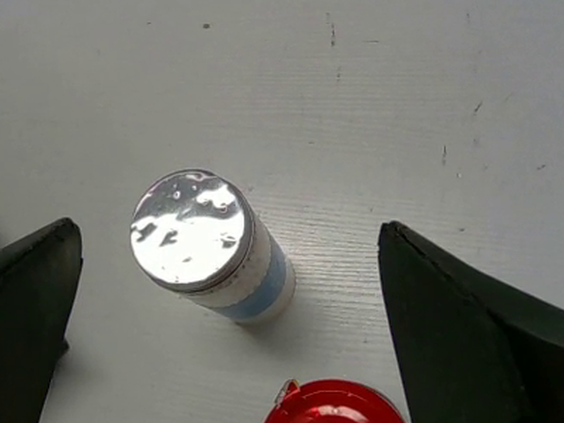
(1) What depth does the camera see the point at x=402, y=96 at in m? Answer in JSON.
Solution: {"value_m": 0.417}
(2) i need the depth for the point at x=152, y=59
(Unit: m) Answer in JSON.
Solution: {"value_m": 0.467}
(3) i need the depth for the shaker at x=192, y=230
(Unit: m) Answer in JSON.
Solution: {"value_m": 0.254}
(4) Quick one: depth of the point at x=200, y=31 in m? Answer in JSON.
Solution: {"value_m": 0.467}
